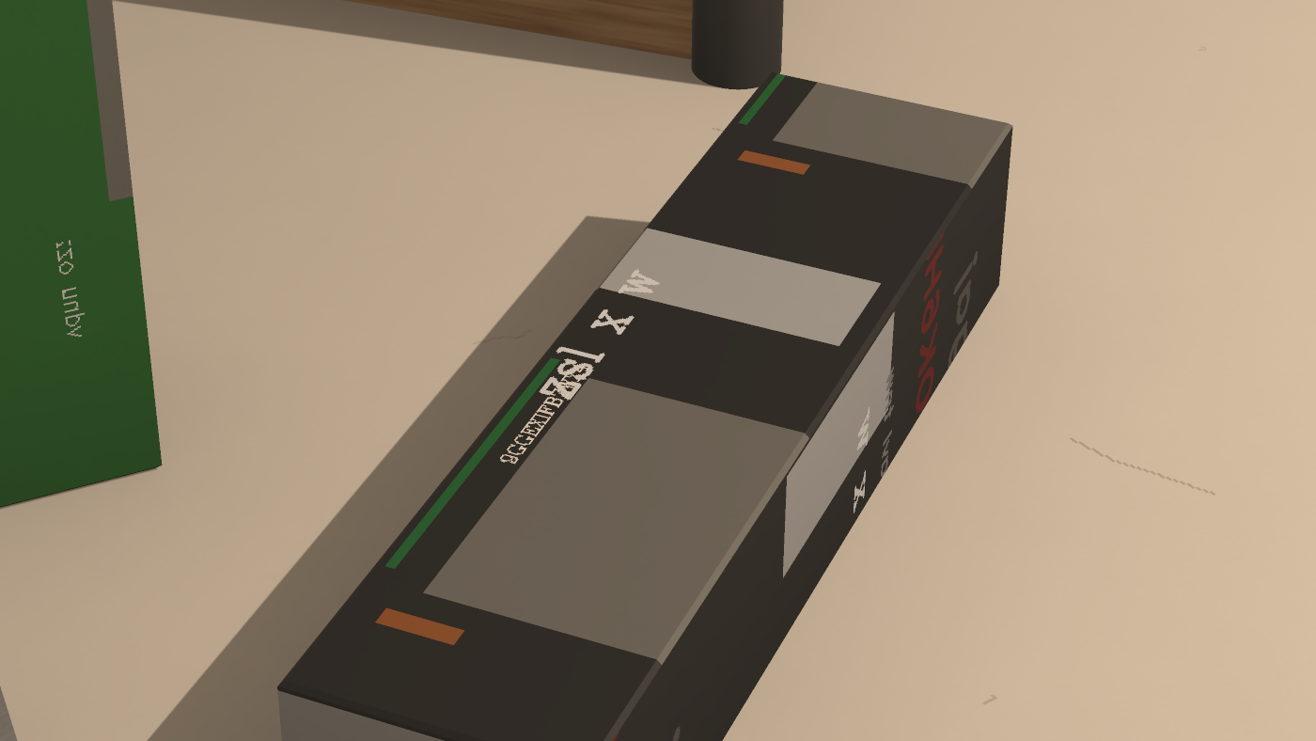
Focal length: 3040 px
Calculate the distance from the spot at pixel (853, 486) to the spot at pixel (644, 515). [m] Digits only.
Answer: 0.06
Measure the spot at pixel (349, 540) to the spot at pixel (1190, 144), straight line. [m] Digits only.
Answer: 0.21
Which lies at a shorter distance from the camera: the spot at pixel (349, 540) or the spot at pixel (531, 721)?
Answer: spot at pixel (531, 721)
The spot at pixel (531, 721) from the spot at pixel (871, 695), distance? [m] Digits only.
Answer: 0.08
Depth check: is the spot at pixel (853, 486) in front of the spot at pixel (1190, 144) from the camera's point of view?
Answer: yep
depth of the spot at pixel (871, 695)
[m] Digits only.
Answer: 0.48
